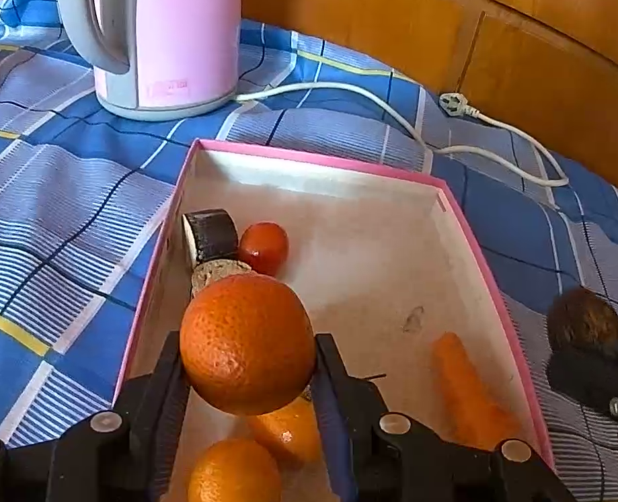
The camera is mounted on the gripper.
(1) the depth at the spot at pixel (279, 74) in metres? Answer in JSON.
Solution: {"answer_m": 0.450}
(2) What's the camera's distance to the spot at pixel (223, 129) in metres? Answer in JSON.
Solution: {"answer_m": 0.328}
(3) Quick sanity check: the spot at pixel (387, 23) more than 0.3 m out from the camera? Answer in JSON.
Solution: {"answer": true}
(4) Less than 0.1 m between the lens and the spot at pixel (211, 222)? Answer in JSON.
Solution: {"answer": false}
(5) How far does the camera sit from the spot at pixel (602, 285) in metres? Answer in JSON.
Solution: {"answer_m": 0.324}
(6) Please estimate how far the spot at pixel (186, 226) lies from the spot at pixel (279, 74). I need it in metres. Answer in JSON.
Solution: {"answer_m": 0.312}
(7) Estimate how far from the lens the spot at pixel (186, 226) is. I need it in metres. Answer in JSON.
Solution: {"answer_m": 0.205}
(8) does the spot at pixel (150, 210) sit further than 0.4 m away from the lens
Answer in JSON.
Solution: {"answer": false}
